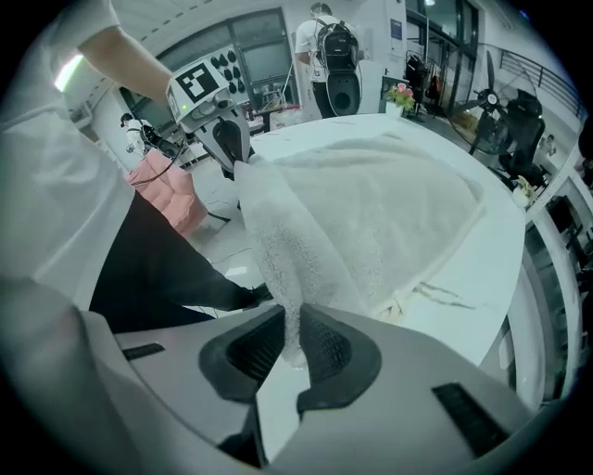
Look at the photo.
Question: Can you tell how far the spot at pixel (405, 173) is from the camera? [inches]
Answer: 8.4 inches

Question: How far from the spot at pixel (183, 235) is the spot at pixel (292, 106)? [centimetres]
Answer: 274.8 centimetres

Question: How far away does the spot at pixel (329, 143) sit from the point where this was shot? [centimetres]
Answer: 30.8 centimetres

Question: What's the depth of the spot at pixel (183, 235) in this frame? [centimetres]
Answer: 91.5 centimetres

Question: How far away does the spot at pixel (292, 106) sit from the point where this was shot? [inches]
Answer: 80.3 inches

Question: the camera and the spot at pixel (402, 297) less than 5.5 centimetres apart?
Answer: No

